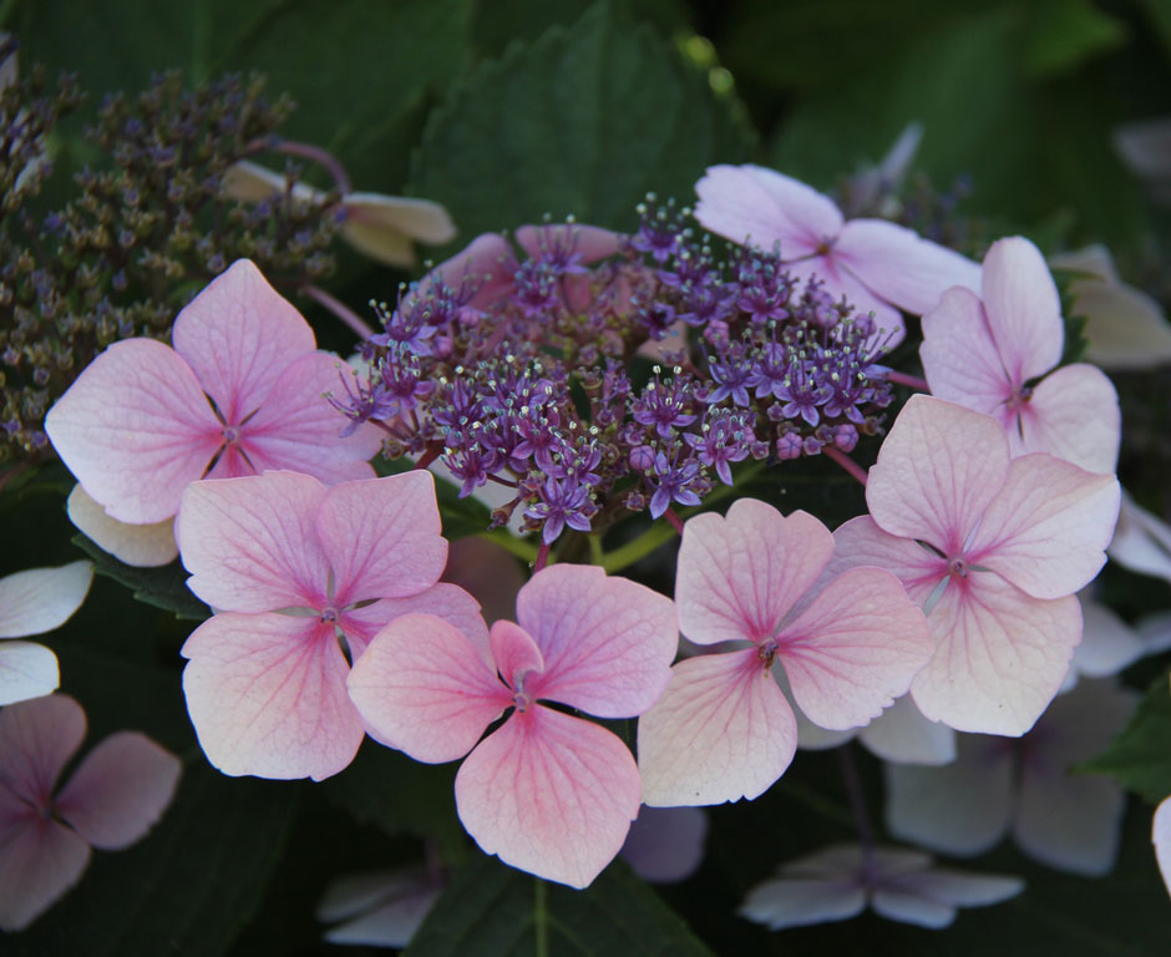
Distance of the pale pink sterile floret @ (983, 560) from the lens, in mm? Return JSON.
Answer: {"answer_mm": 197}
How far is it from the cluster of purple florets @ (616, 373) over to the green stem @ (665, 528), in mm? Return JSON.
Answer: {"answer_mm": 24}
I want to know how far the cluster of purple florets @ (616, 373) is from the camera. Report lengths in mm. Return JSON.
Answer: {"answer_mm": 203}
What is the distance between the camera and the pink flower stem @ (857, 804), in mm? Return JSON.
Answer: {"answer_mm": 262}
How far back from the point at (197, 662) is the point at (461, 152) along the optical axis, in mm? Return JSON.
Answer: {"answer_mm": 73}
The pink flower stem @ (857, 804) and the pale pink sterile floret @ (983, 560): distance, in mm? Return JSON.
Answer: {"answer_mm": 76}
